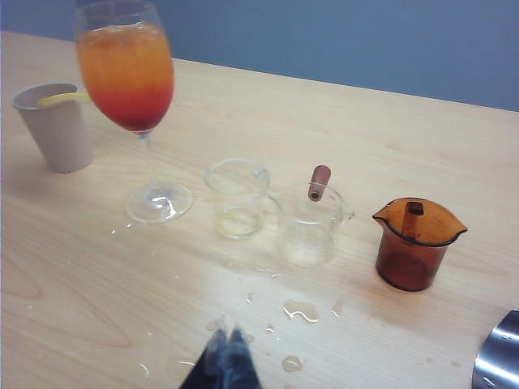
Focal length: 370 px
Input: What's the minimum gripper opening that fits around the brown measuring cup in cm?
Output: 6.2 cm
